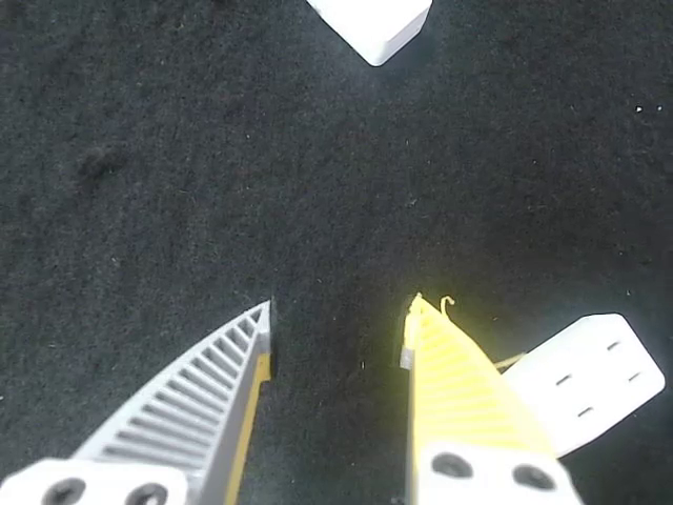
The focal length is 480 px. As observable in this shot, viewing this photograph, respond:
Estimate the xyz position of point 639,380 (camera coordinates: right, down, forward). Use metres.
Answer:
(0.101, 0.043, 0.154)

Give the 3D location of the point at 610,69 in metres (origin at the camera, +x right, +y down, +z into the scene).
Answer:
(0.121, -0.074, 0.203)

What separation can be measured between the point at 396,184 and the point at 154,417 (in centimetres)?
12.8

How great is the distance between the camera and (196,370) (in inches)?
3.74

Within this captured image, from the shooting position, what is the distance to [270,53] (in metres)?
0.19

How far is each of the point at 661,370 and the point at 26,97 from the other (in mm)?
258

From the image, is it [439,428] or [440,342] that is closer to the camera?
[439,428]

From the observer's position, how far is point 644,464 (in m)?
0.17

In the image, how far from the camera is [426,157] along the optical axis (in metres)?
0.19

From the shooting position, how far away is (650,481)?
6.61 inches

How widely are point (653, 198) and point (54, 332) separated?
0.759 ft

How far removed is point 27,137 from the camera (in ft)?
0.58

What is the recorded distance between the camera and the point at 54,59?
184 millimetres

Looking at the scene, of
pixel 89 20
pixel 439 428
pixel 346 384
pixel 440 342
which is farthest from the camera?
pixel 89 20

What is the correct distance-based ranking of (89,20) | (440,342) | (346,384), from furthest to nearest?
(89,20)
(346,384)
(440,342)

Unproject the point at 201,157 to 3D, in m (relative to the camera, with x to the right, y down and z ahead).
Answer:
(-0.046, -0.033, 0.180)

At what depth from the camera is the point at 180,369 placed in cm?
9.5

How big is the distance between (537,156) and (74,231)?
0.585ft

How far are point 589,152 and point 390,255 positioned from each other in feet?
0.31

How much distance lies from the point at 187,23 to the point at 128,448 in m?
0.17

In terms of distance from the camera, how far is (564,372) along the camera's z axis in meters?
0.15

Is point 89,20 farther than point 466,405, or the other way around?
point 89,20
